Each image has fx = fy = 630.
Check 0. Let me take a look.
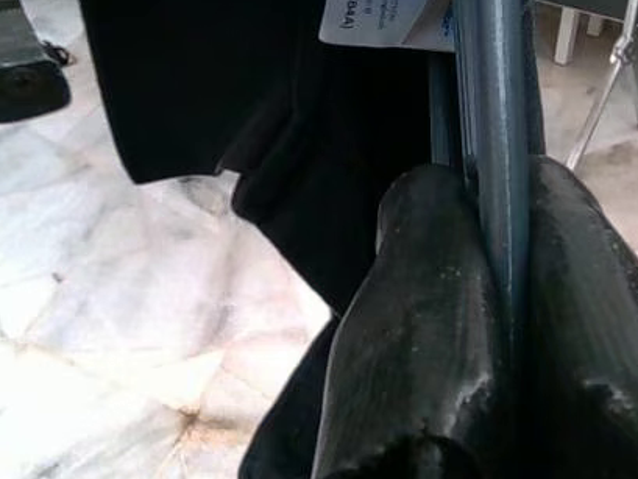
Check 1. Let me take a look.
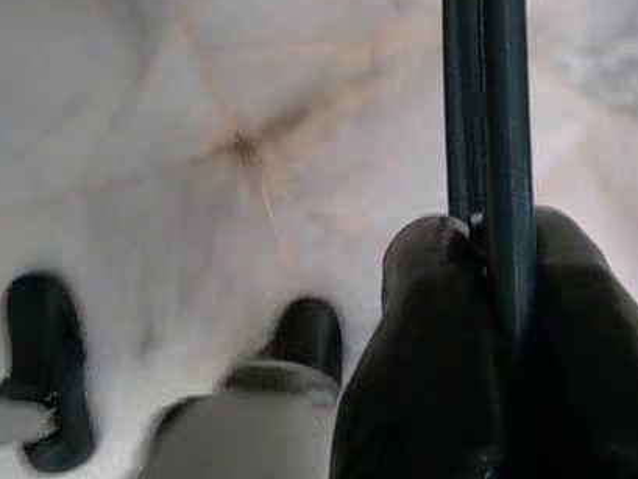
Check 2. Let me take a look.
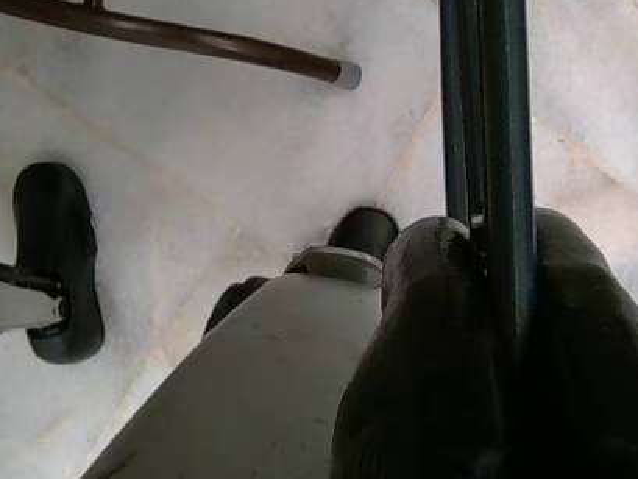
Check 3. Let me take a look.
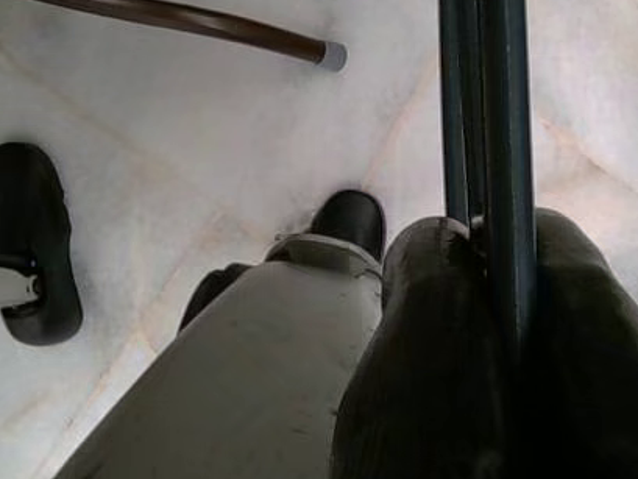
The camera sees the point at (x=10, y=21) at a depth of 61.3 cm.
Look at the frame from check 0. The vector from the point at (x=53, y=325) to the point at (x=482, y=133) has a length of 122.9 cm.
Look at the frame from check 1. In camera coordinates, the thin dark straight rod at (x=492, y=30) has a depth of 7.0 cm.
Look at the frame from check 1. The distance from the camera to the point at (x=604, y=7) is 59.7 cm.
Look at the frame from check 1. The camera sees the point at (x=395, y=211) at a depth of 62.5 cm.
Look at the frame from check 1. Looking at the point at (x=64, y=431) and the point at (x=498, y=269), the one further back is the point at (x=64, y=431).
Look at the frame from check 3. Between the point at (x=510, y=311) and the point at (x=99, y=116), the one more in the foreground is the point at (x=510, y=311).
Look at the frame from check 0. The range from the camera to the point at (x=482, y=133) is 7.1 cm.
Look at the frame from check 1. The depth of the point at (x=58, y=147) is 65.0 cm.
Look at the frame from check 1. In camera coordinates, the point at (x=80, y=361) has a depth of 65.4 cm.
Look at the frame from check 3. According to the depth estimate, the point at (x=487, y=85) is 6.8 cm from the camera.
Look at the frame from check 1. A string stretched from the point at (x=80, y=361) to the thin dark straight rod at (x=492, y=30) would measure 65.3 cm.
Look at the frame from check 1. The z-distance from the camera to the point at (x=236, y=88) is 63.2 cm.
